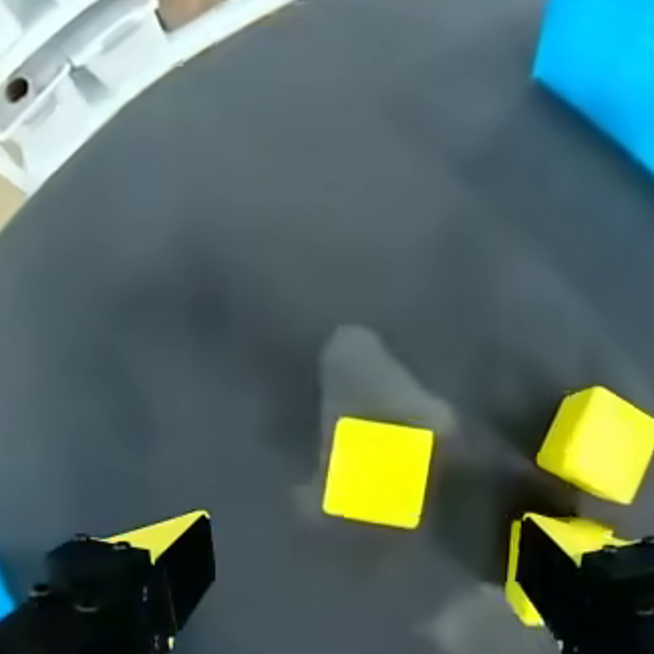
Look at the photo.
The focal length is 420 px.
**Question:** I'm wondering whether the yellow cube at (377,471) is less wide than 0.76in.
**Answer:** No

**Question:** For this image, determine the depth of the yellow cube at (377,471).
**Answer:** Approximately 127mm

